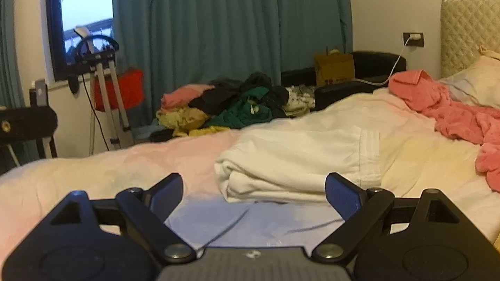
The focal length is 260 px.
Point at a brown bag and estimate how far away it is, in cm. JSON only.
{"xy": [334, 69], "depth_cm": 166.1}
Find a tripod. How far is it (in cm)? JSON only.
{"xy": [106, 94], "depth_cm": 114.6}
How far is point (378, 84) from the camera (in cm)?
128.8
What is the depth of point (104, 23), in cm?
166.0
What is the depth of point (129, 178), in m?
0.601
